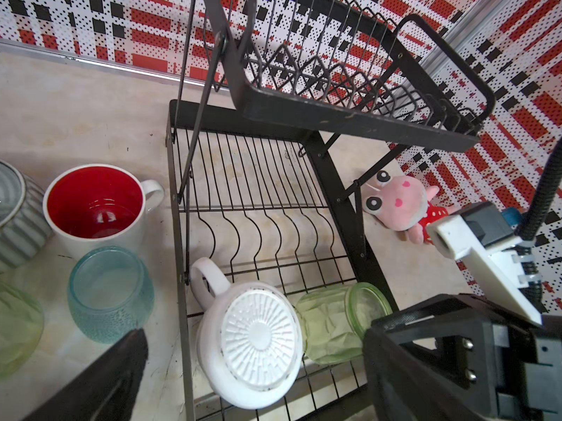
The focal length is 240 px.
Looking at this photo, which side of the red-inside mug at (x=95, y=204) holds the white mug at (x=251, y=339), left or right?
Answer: Right
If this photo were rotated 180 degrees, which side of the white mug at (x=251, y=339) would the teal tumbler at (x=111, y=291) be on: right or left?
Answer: Right
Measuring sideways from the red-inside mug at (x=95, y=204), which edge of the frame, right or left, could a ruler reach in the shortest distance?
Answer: Left
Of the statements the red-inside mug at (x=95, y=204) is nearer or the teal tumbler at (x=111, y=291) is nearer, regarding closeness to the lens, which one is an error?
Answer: The red-inside mug is nearer
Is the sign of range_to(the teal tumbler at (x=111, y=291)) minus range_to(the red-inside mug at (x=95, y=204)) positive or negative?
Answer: Negative
